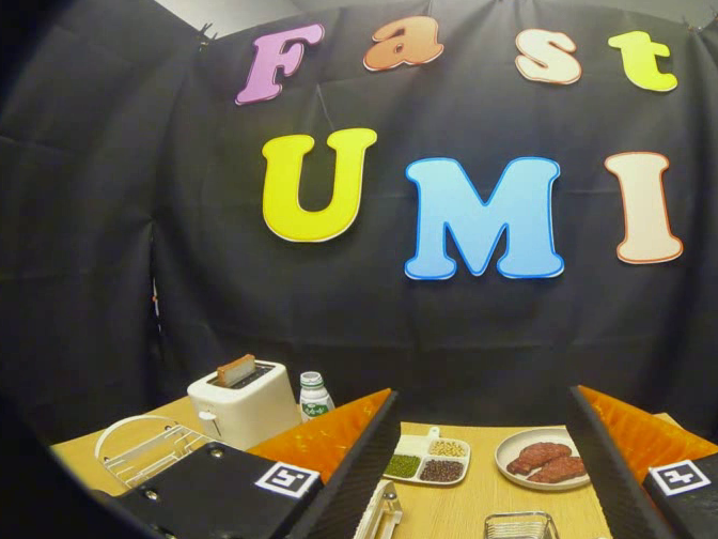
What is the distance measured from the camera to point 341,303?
2.704 ft

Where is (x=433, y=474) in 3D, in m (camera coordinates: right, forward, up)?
(0.085, 0.484, -0.390)

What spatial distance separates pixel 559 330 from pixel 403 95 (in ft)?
2.437

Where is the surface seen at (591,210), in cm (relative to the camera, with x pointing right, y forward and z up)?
(48.8, 61.9, 14.9)

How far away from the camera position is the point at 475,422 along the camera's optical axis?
72.1 cm

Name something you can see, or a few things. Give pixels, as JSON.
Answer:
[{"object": "dish rack", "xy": [145, 448]}]

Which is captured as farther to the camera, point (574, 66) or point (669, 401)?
point (574, 66)

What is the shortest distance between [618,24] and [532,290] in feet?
3.108

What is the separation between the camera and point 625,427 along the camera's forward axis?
0.081 m

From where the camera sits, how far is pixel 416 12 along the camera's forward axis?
76.3 centimetres

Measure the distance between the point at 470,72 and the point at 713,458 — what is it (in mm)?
929

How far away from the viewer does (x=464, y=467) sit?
19.28 inches

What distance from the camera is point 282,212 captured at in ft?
2.862

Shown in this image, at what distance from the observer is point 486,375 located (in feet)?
2.331

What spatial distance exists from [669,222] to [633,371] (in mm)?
413

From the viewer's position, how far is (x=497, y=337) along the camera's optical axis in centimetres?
70.1

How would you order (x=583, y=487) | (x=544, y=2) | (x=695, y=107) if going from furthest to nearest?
1. (x=544, y=2)
2. (x=695, y=107)
3. (x=583, y=487)

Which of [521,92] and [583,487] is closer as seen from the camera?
[583,487]
